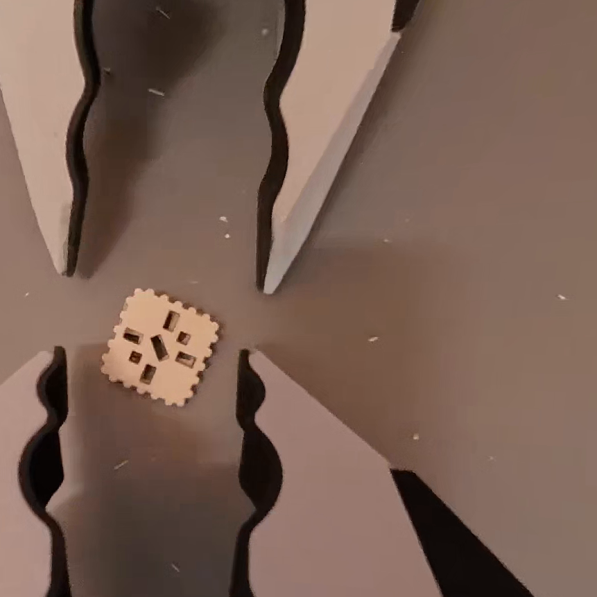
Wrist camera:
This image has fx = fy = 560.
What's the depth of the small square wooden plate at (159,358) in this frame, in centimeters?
Around 15.5 centimeters.
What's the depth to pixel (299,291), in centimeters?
Around 17.6 centimeters.
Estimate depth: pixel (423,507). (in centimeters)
Around 9.0 centimeters.
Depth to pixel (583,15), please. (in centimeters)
Around 21.6 centimeters.
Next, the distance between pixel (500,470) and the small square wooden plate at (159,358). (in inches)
Around 4.0 inches.
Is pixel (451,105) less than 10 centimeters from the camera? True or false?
False.
